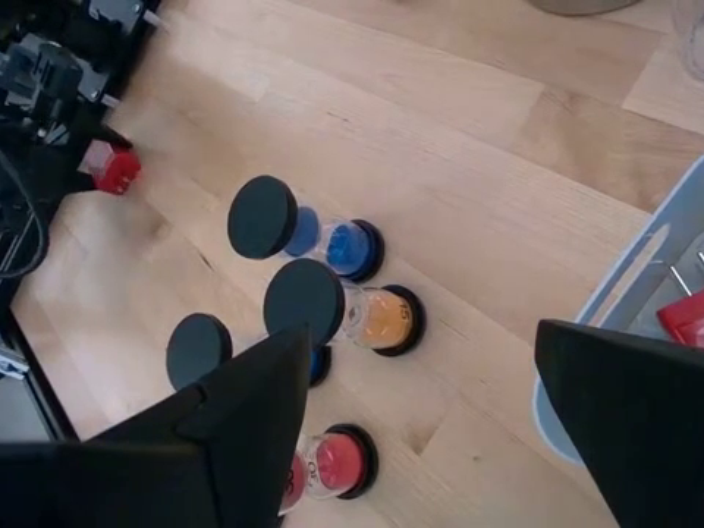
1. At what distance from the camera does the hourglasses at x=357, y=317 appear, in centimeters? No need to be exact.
25
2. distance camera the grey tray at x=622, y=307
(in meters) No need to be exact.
0.21
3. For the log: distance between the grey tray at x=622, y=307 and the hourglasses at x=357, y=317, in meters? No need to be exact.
0.13
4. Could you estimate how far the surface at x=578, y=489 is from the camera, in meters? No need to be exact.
0.23
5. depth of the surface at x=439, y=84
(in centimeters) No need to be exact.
33
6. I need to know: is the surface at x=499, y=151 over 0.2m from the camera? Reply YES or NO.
YES
